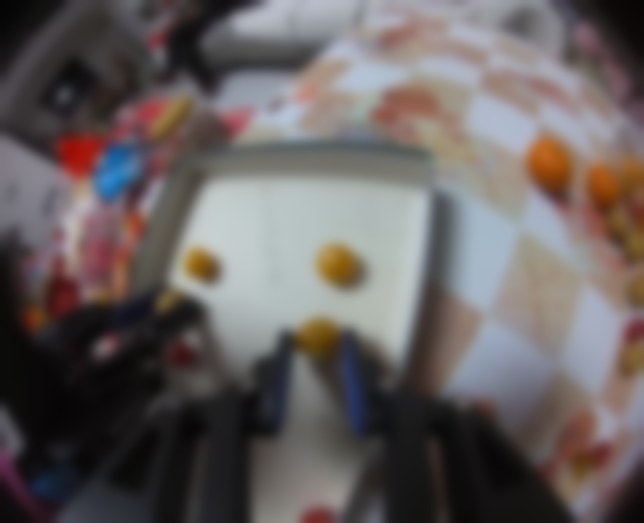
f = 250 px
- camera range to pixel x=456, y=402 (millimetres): 62
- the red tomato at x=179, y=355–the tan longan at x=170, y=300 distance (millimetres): 39
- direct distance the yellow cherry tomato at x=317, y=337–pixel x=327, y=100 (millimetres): 206
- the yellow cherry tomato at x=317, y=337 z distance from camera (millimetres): 111
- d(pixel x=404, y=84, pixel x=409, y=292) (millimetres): 191
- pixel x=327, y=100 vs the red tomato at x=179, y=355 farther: pixel x=327, y=100
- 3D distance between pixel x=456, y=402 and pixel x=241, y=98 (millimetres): 1617
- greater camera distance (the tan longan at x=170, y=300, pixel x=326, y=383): tan longan at x=170, y=300
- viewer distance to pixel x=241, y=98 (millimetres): 1152
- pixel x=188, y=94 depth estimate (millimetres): 1479
